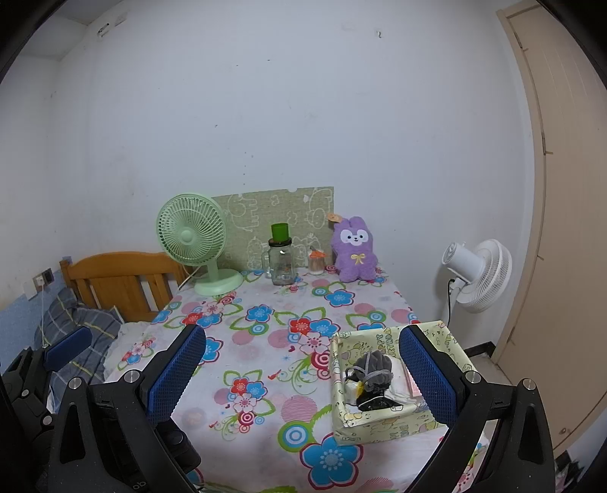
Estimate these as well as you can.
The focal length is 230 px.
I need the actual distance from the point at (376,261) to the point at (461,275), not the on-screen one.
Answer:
~34.1 centimetres
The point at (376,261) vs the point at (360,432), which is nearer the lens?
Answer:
the point at (360,432)
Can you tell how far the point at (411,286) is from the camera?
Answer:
~90.3 centimetres
